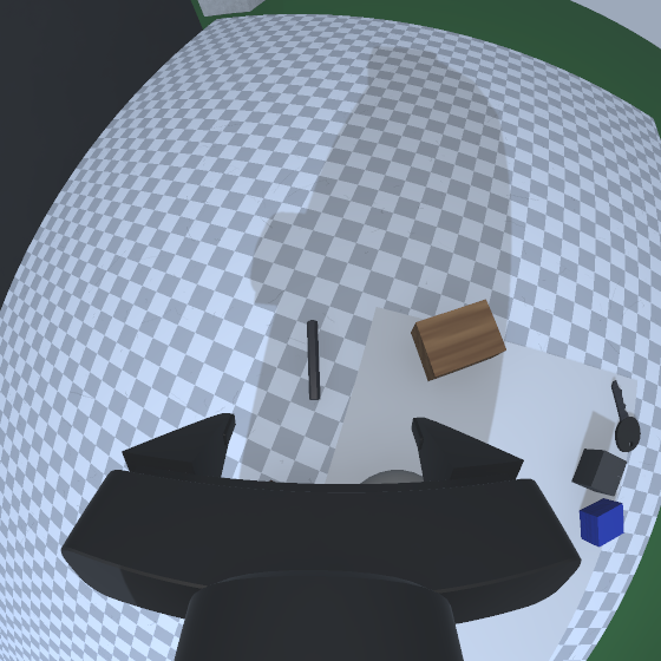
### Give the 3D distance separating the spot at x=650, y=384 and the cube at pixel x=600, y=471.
roughly 4.0 inches

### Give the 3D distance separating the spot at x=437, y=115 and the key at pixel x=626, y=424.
roughly 12.2 inches

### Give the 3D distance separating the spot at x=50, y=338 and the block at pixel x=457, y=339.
roughly 13.7 inches

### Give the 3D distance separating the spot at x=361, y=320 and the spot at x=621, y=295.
roughly 8.6 inches

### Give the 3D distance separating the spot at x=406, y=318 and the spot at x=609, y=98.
roughly 17.0 inches

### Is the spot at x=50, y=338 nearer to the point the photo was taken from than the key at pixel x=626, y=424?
no

